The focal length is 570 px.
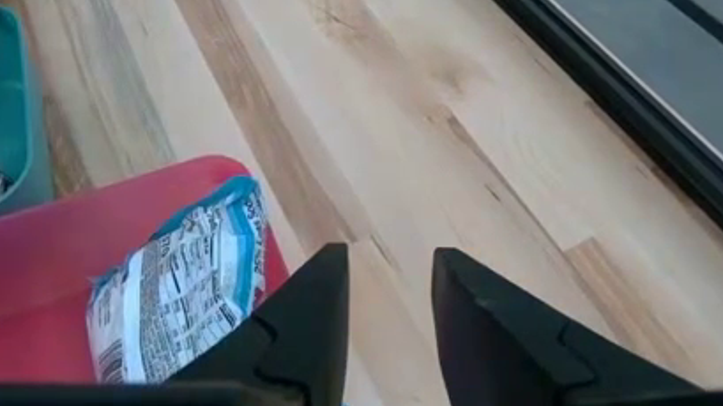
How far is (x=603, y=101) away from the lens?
391mm

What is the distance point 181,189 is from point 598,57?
0.966 ft

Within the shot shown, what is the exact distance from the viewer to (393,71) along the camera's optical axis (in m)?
0.400

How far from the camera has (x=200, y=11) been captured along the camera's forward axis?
421 millimetres

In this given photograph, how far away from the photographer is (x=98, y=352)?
0.248 m

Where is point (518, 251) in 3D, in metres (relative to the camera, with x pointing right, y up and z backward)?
(0.088, -0.027, -0.330)

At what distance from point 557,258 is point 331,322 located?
0.278 m

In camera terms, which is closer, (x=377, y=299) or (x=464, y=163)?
(x=377, y=299)

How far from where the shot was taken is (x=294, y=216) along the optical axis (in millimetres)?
332

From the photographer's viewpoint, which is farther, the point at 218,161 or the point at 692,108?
the point at 692,108

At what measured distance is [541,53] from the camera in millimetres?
420

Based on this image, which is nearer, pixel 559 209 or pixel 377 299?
pixel 377 299

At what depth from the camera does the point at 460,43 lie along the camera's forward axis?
0.420m

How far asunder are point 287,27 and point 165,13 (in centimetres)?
9.3

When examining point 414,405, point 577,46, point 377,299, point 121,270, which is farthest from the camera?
point 577,46

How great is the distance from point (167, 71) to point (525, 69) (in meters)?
0.252

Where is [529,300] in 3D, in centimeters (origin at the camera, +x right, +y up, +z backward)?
(2.3, -1.3, -8.1)

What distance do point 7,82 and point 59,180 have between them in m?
0.092

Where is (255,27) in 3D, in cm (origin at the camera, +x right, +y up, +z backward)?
(-7.9, 13.0, -41.6)

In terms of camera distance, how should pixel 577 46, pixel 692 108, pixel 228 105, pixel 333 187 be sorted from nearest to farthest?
pixel 333 187 < pixel 228 105 < pixel 577 46 < pixel 692 108

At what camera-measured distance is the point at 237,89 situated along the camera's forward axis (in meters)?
0.382

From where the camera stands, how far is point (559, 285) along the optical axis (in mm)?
320

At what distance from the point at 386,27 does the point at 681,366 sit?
0.285m
